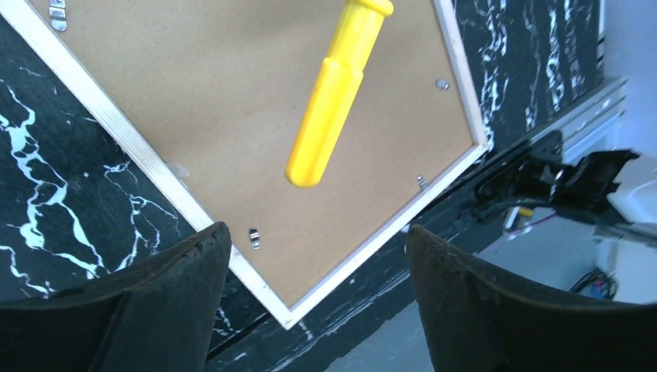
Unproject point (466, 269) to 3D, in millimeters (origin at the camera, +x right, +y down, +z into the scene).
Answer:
(40, 22, 92)

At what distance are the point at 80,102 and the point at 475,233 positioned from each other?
0.497 m

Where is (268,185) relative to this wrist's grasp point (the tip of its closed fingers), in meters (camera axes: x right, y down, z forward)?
(-0.047, -0.021, 0.160)

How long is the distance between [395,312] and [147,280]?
16.90 inches

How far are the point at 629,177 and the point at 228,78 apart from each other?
17.01 inches

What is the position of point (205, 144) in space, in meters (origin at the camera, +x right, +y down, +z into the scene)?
(-0.096, -0.037, 0.274)

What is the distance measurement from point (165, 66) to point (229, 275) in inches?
7.66

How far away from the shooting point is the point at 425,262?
0.403 feet

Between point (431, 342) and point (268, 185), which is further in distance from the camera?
point (268, 185)

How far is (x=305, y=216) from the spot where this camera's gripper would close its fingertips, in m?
0.189

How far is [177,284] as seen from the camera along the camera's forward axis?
0.315 ft

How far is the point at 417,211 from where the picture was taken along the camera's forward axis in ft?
1.308

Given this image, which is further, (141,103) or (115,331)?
(141,103)

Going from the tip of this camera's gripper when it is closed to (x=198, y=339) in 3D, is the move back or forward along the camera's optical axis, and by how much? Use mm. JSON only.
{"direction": "back", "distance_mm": 37}

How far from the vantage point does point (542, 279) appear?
64.9cm

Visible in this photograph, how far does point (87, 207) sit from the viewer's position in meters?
0.255

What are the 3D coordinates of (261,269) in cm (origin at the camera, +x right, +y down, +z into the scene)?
(-6.0, 7.8, 32.9)

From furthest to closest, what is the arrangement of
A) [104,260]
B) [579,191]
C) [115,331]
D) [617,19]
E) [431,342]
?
[617,19], [579,191], [104,260], [431,342], [115,331]

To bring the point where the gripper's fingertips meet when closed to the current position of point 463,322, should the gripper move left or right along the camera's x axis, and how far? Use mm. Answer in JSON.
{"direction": "right", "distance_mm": 41}

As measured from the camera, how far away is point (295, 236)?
338mm

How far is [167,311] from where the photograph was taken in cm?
9.1

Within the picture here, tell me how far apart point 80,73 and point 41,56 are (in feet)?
0.067

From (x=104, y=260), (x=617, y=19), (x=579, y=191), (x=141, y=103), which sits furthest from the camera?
(x=617, y=19)

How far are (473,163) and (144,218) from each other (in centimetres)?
40.3

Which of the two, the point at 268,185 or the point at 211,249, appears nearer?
the point at 211,249

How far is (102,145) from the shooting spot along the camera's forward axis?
0.817ft

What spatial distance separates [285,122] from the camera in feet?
0.988
